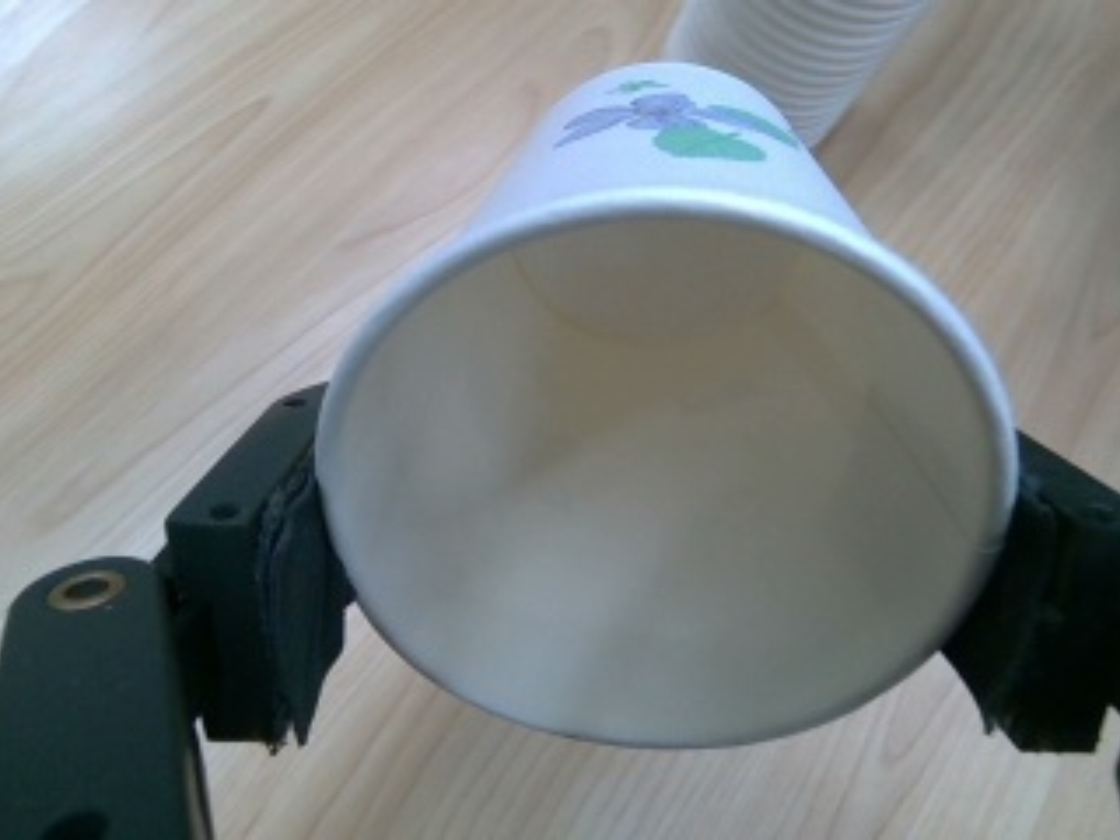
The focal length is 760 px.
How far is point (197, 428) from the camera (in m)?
0.21
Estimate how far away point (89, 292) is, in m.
0.22
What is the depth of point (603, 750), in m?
0.20
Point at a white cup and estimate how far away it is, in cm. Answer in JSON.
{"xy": [803, 47], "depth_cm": 24.1}
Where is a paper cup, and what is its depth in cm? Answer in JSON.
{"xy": [666, 435], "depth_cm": 11.9}
